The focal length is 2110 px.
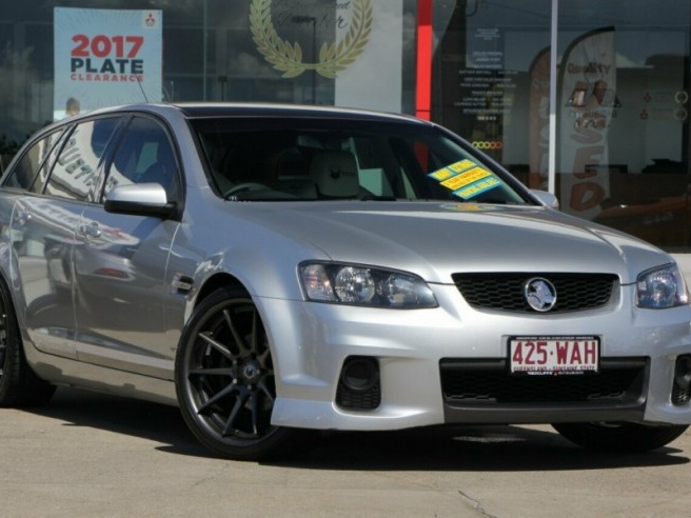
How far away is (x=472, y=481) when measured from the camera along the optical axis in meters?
7.58

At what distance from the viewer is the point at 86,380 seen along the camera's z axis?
959cm

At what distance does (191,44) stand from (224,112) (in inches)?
573

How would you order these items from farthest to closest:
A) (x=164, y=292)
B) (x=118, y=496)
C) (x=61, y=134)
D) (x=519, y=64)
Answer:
(x=519, y=64)
(x=61, y=134)
(x=164, y=292)
(x=118, y=496)

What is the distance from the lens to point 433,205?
349 inches

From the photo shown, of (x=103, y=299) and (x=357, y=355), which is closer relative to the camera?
(x=357, y=355)

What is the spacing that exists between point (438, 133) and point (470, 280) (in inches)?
99.8

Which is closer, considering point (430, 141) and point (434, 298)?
point (434, 298)

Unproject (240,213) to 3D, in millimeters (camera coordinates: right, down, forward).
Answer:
(-414, -181, 8317)

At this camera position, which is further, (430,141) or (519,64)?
(519,64)

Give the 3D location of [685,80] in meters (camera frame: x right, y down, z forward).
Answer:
(3.83, -2.01, 23.77)

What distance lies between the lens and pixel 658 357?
7.93 m

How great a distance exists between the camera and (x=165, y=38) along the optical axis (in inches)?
937

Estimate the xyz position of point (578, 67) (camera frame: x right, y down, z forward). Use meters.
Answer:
(2.65, -2.17, 23.92)

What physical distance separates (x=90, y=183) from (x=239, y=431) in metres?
2.27

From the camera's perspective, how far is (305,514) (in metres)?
6.65

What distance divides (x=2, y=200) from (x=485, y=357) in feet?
13.8

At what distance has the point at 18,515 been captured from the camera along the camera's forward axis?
21.8ft

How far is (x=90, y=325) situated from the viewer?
30.6ft

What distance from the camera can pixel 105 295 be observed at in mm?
9121

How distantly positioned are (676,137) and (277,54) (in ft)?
15.1

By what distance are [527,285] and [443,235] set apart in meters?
0.44

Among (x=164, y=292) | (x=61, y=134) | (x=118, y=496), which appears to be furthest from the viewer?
(x=61, y=134)
